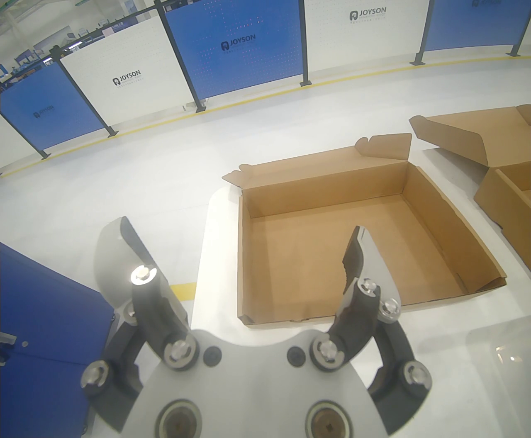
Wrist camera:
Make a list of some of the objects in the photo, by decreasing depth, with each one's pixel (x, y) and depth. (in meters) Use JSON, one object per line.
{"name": "white partition panel", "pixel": [135, 71], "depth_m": 2.466}
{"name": "blue partition panel", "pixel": [224, 46], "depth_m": 2.278}
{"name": "white partition panel", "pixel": [339, 32], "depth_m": 2.189}
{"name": "open cardboard box", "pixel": [298, 216], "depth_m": 0.400}

